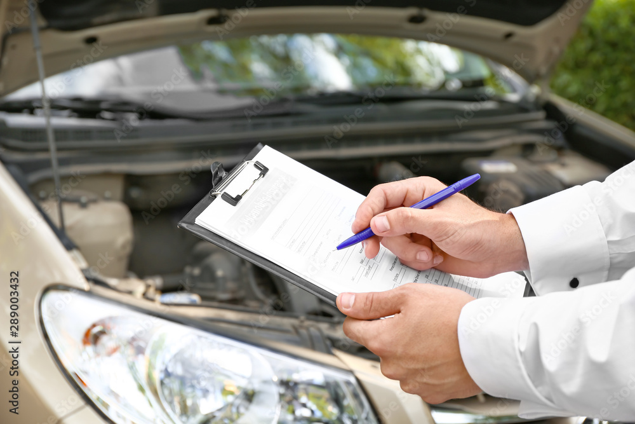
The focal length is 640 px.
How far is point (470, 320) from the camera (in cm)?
50.0
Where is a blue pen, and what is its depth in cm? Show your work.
Location: (416, 205)
Endpoints: (338, 248), (480, 176)
Apparent size = √((480 − 338)² + (248 − 176)²) = 159 px
True size ≈ 14.3 cm
Depth = focal length × true size ÷ apparent size = 640 × 14.3 ÷ 159 = 57.6 cm
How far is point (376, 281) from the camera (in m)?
0.551
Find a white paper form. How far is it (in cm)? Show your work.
Location: (315, 230)
Endpoints: (216, 199), (518, 296)
Apparent size = √((518 − 216)² + (296 − 199)²) = 317 px
True size ≈ 27.7 cm
Depth = focal length × true size ÷ apparent size = 640 × 27.7 ÷ 317 = 55.9 cm
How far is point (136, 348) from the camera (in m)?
0.586
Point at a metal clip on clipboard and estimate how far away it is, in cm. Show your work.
Location: (230, 177)
Endpoints: (209, 192), (266, 166)
Apparent size = √((266 − 209)² + (192 − 166)²) = 63 px
True size ≈ 5.4 cm
Depth = focal length × true size ÷ apparent size = 640 × 5.4 ÷ 63 = 54.9 cm
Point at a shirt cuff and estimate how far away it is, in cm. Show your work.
Location: (497, 348)
Endpoints: (478, 299), (521, 405)
Apparent size = √((521 − 478)² + (405 − 299)²) = 114 px
True size ≈ 8.9 cm
Depth = focal length × true size ÷ apparent size = 640 × 8.9 ÷ 114 = 50.0 cm
